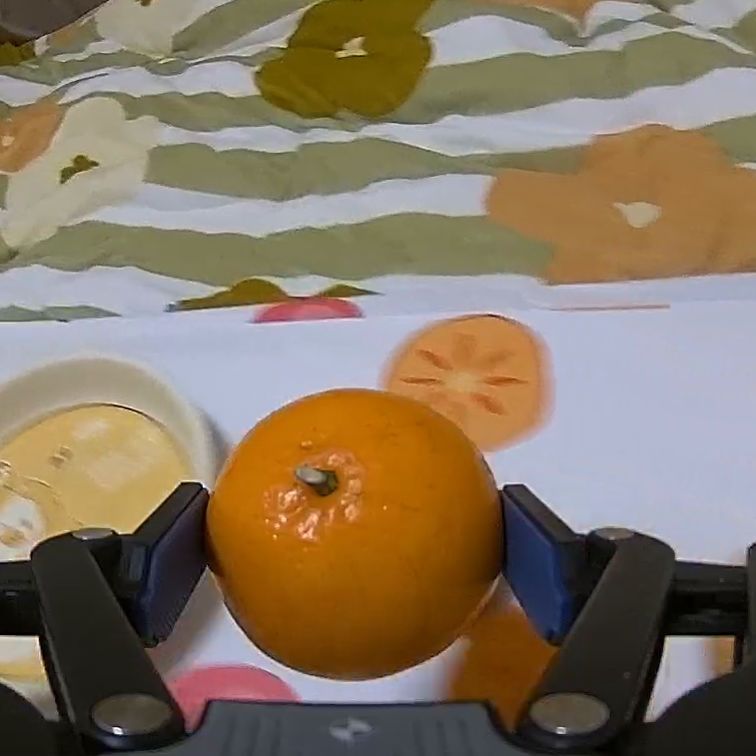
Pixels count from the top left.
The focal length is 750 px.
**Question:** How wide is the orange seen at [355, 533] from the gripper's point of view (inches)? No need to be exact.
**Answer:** 2 inches

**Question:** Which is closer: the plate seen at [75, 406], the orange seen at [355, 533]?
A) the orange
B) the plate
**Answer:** A

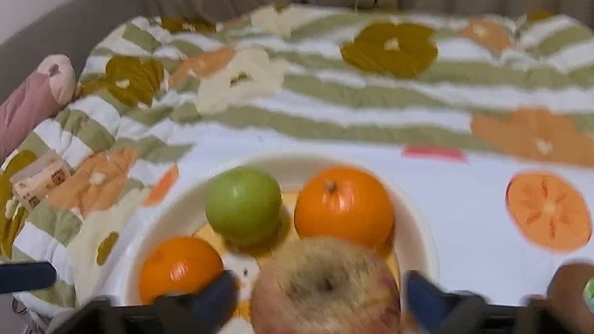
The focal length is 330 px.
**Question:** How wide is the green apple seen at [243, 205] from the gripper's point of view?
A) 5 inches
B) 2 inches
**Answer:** B

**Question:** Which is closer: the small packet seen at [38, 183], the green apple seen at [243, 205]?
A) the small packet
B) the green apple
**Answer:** B

